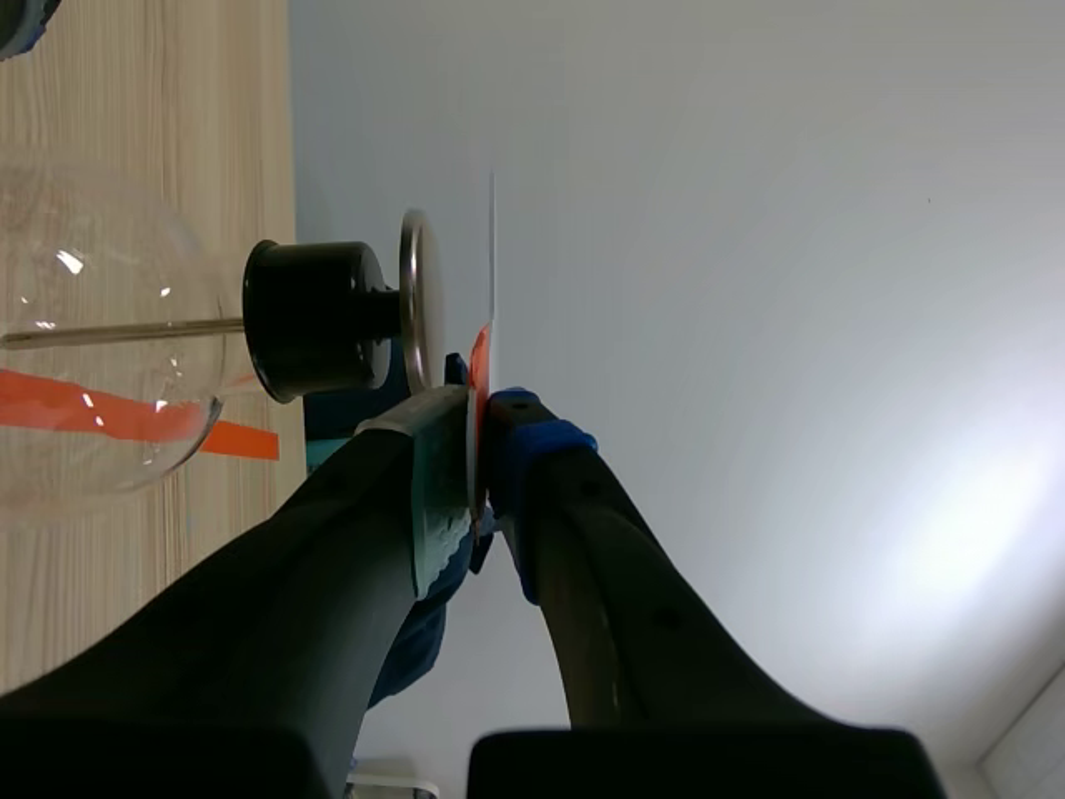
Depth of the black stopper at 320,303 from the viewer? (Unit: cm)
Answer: Around 14.4 cm.
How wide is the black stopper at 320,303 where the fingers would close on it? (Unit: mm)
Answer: I'd say 33 mm.
